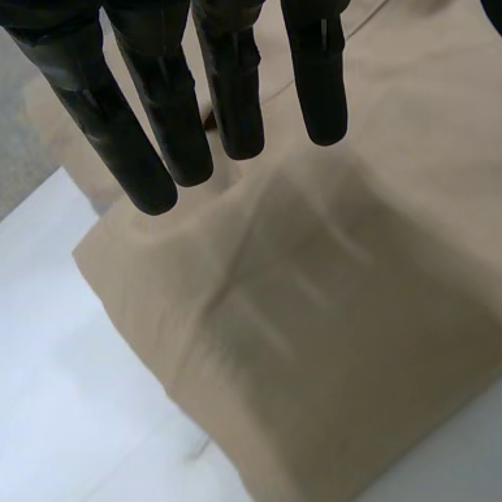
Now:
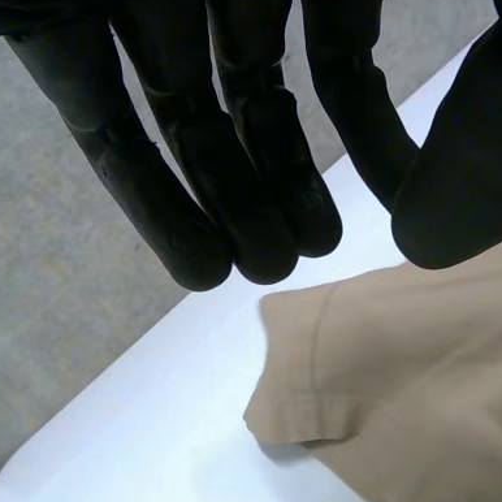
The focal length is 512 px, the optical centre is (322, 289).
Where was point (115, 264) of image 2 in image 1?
[25, 69]
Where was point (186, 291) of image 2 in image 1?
hidden
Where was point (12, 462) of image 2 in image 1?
out of view
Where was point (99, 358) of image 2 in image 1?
[18, 184]
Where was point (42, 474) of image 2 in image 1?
out of view
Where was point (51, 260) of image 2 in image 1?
out of view
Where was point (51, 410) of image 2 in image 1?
out of view
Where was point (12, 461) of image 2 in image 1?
out of view
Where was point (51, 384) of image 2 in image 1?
out of view
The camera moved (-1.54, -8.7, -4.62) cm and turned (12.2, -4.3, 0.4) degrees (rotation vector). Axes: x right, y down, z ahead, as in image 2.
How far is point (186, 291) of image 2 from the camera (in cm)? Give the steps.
In image 1: hidden, so can't triangulate
Depth by eye ≈ 75.6 cm
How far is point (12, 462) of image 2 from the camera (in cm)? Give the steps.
In image 1: out of view, so can't triangulate
Depth by eye ≈ 67.1 cm
